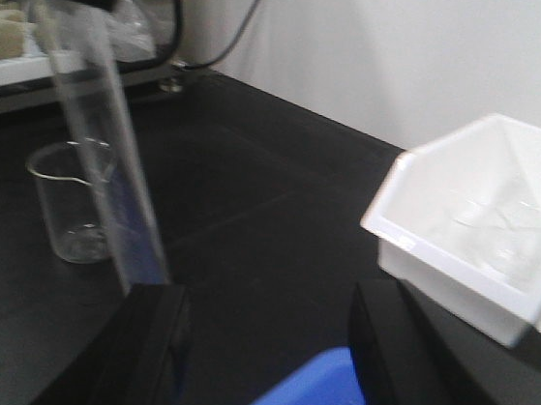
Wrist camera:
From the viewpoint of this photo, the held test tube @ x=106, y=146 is 9.4 in away.
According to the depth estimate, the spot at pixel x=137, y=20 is 32.6 in from the camera.
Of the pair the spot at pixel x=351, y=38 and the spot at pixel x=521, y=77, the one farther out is the spot at pixel x=351, y=38.
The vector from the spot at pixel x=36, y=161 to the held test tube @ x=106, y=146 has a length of 9.2 in.
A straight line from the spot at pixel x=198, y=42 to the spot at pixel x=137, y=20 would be 7.6 in long.
